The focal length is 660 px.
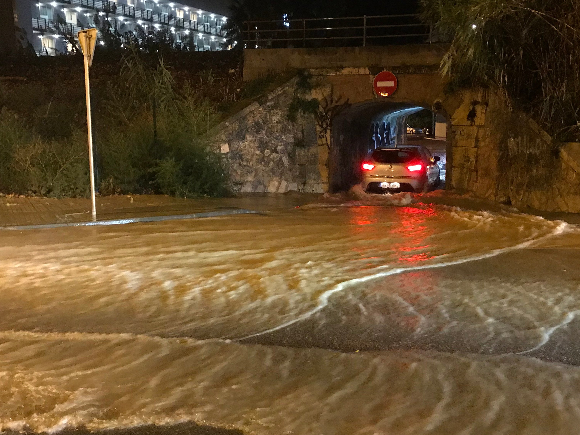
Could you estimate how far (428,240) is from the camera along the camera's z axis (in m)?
10.5

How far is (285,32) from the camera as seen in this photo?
2254 cm

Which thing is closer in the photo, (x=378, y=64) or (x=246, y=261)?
(x=246, y=261)

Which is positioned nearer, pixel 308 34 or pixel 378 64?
pixel 378 64

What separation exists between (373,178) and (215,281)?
1048 cm

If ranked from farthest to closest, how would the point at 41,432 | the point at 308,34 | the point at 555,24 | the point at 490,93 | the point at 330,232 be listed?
1. the point at 308,34
2. the point at 490,93
3. the point at 555,24
4. the point at 330,232
5. the point at 41,432

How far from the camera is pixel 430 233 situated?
11183mm

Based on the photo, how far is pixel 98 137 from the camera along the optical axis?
1749 centimetres

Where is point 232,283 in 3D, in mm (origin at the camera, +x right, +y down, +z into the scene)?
(-664, 770, 7796)

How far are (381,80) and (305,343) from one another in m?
13.7

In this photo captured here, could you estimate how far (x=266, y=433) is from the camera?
412cm

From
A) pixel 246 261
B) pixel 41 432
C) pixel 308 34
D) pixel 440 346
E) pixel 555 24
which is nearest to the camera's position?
pixel 41 432

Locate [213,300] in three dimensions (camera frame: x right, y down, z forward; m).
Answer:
(-0.81, 0.88, 7.11)

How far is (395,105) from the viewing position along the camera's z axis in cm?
2149

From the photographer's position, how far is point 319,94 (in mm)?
19068

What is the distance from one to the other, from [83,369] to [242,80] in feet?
53.3

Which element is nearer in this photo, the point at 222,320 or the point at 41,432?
the point at 41,432

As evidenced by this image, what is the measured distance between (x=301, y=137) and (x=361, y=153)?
211 inches

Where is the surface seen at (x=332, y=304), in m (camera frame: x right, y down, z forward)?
(0.45, 0.91, 6.89)

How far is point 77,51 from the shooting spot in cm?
2476

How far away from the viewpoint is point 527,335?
5.80 m

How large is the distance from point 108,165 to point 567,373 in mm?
12987

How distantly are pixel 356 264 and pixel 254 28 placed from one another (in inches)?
773
